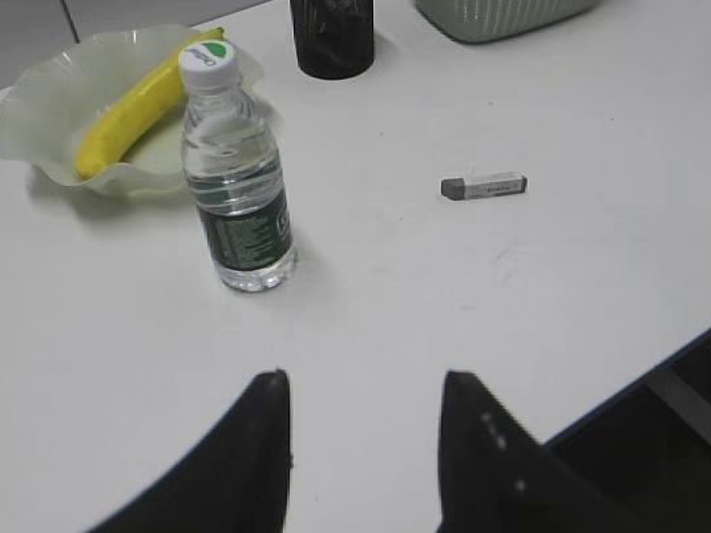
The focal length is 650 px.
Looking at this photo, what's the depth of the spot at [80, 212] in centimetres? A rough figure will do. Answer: 51
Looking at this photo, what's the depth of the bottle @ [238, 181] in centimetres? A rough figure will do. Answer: 38
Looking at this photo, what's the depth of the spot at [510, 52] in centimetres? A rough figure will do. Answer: 64
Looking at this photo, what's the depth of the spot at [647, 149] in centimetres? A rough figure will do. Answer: 53
